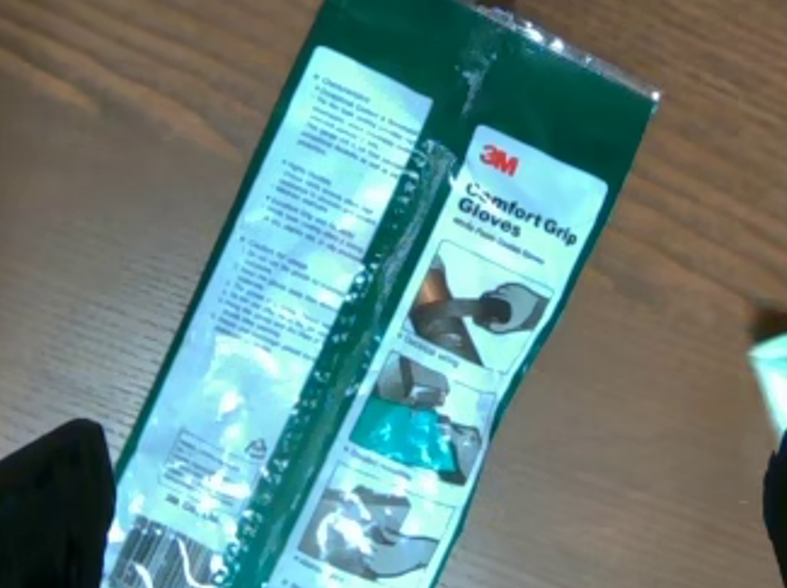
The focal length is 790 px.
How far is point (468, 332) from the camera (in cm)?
30.5
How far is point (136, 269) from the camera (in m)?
0.31
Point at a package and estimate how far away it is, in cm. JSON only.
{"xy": [441, 163], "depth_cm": 30.6}
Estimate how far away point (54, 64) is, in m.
0.31
